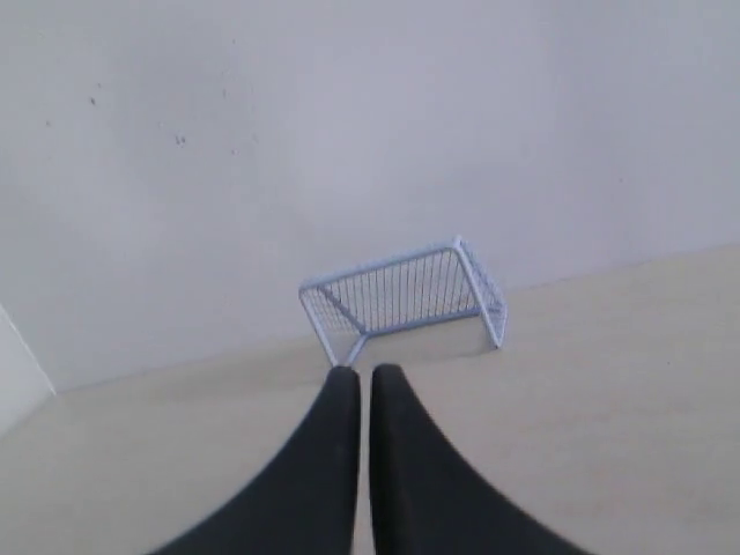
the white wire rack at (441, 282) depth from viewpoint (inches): 28
